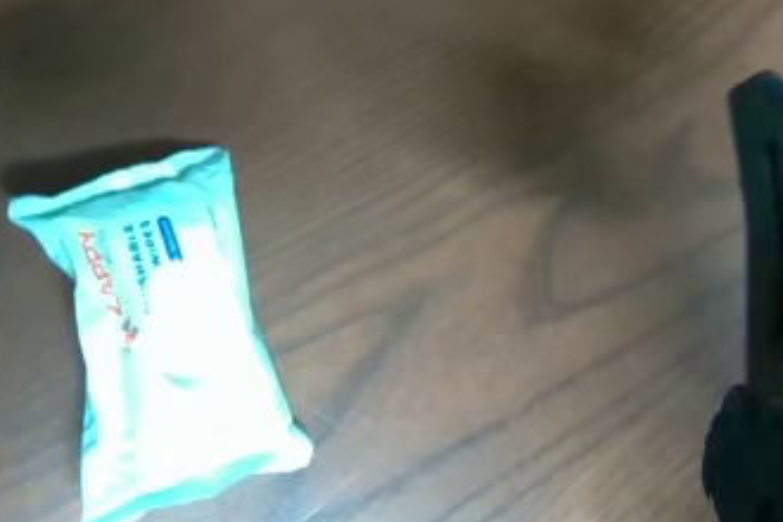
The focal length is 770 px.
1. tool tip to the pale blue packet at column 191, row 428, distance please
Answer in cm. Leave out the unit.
18.5
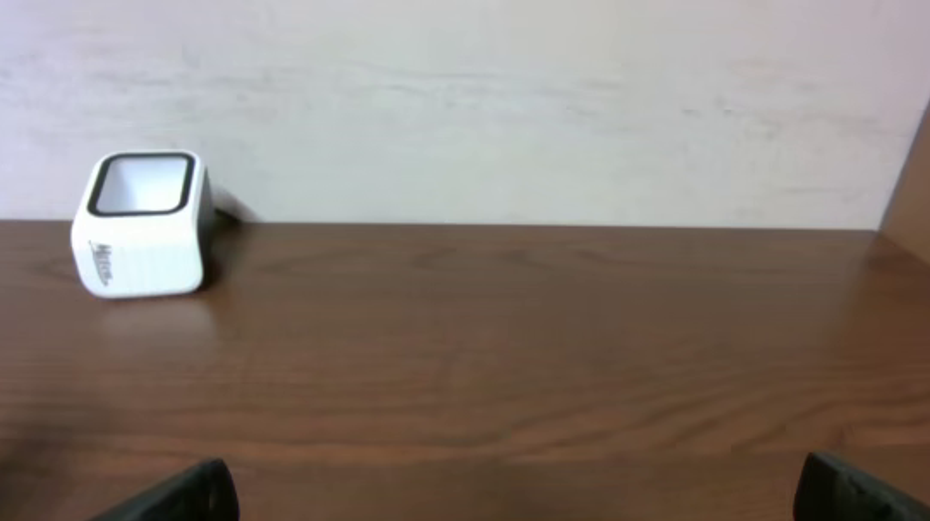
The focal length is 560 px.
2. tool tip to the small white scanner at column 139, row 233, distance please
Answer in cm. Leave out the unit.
43.9
